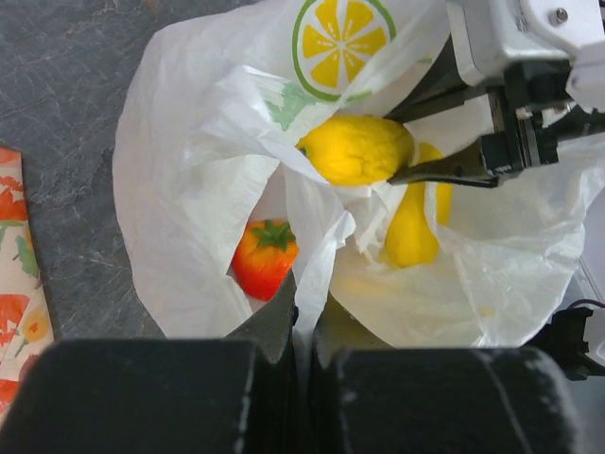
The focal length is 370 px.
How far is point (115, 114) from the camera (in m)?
0.354
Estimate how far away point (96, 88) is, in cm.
34.9
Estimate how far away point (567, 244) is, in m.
0.245
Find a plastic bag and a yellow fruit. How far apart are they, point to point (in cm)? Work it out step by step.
Plastic bag: at (496, 293), depth: about 25.4 cm
Yellow fruit: at (352, 150), depth: about 24.2 cm
Gap across the image: about 14.0 cm
Depth gap = 25.4 - 24.2 = 1.2 cm
Distance = sqrt(gap across the image^2 + depth gap^2) = sqrt(14.0^2 + 1.2^2) = 14.1 cm
